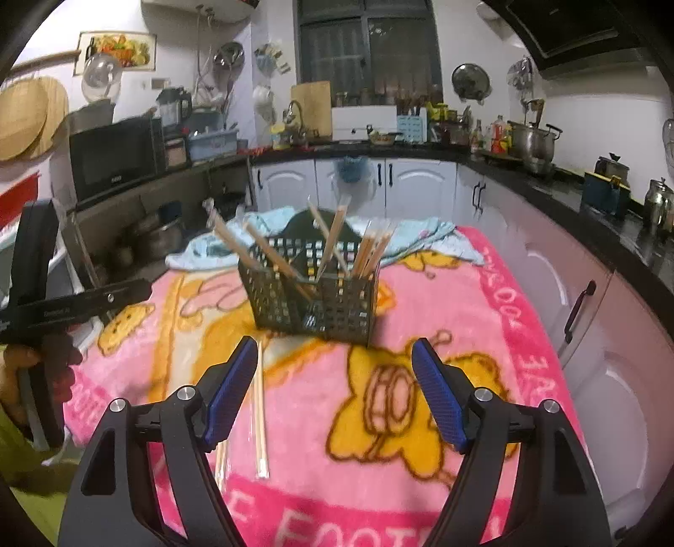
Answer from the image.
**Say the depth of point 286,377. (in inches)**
12

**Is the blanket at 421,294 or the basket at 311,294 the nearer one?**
basket

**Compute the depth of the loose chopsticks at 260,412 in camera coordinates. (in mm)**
249

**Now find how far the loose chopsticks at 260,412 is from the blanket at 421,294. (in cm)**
31

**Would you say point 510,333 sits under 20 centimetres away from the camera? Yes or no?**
No.

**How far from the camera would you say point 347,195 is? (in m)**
1.48

